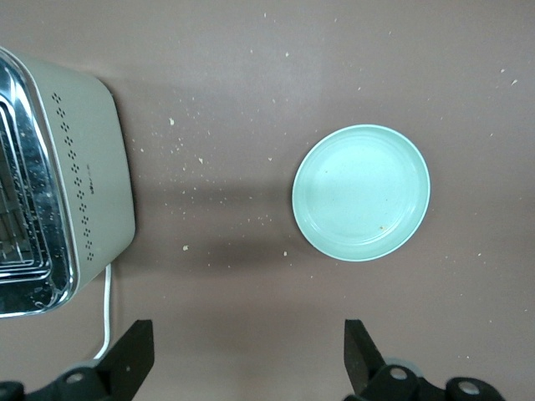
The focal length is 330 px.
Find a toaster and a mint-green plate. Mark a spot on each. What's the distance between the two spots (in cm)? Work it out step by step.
Toaster: at (68, 206), depth ≈ 29.8 cm
Mint-green plate: at (363, 185), depth ≈ 47.6 cm
Offset across the image ≈ 32.5 cm
Depth offset = 47.6 - 29.8 = 17.8 cm
Straight-line distance = sqrt(offset across the image^2 + depth offset^2) = sqrt(32.5^2 + 17.8^2) = 37.1 cm
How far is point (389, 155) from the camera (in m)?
0.465
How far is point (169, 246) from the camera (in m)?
0.488
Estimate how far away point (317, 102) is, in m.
0.449
